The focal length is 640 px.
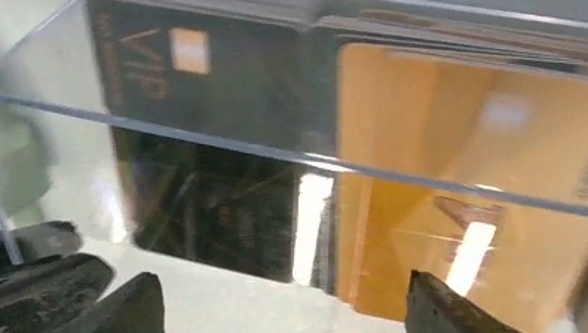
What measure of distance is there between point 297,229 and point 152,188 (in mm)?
44

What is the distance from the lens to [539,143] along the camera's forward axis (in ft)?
0.447

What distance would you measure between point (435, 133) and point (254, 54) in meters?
0.044

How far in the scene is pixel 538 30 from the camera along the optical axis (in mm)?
144

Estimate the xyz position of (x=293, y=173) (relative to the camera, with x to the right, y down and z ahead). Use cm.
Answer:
(0.0, 0.2, 16.2)

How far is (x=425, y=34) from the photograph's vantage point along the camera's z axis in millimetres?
140

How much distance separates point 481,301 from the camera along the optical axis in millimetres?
169

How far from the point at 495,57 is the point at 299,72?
41 millimetres

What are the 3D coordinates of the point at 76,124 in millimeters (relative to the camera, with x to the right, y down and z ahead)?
(-69, -13, 203)

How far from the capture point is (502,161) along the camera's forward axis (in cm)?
14.1

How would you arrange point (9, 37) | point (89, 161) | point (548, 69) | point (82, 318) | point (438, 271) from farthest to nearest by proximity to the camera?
point (89, 161) > point (9, 37) > point (438, 271) > point (548, 69) > point (82, 318)

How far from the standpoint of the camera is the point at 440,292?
12.7 centimetres

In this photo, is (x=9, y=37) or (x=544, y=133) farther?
(x=9, y=37)

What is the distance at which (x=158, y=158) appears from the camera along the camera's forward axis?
17.4 centimetres

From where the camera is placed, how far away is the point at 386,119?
142 millimetres

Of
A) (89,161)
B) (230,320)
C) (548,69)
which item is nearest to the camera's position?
(548,69)

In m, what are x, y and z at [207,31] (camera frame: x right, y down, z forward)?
(-0.019, -0.030, 0.145)

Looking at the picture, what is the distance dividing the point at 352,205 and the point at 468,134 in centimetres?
3.6

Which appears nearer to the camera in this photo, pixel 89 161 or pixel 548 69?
pixel 548 69

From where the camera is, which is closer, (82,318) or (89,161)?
(82,318)

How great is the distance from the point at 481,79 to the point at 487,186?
2.5 centimetres

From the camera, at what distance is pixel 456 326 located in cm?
10.6
